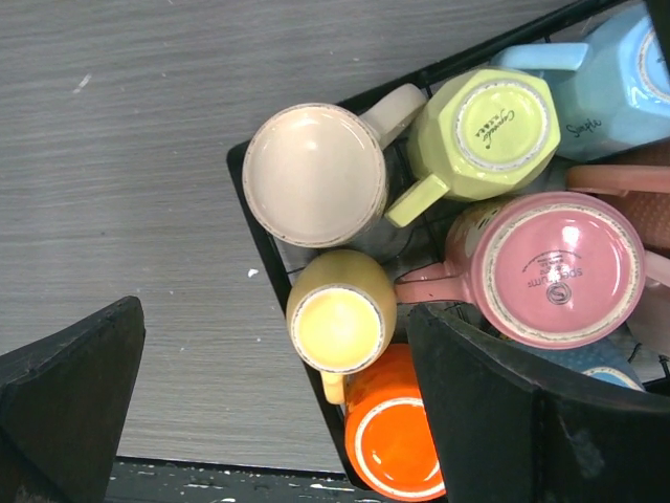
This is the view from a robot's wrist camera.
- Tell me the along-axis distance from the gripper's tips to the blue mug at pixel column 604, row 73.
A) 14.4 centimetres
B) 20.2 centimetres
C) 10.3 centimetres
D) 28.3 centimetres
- A
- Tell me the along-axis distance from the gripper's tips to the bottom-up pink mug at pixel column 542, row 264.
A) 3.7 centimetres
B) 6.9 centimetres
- B
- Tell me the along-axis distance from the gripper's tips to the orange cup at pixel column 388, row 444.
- 1.4 centimetres
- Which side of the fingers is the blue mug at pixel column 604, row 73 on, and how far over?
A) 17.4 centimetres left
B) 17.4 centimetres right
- B
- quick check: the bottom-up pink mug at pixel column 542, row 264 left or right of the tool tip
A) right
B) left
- A
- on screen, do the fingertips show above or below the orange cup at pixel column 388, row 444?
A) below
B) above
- B
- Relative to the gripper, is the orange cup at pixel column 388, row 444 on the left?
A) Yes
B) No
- B
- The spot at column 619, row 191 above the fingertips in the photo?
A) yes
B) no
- A
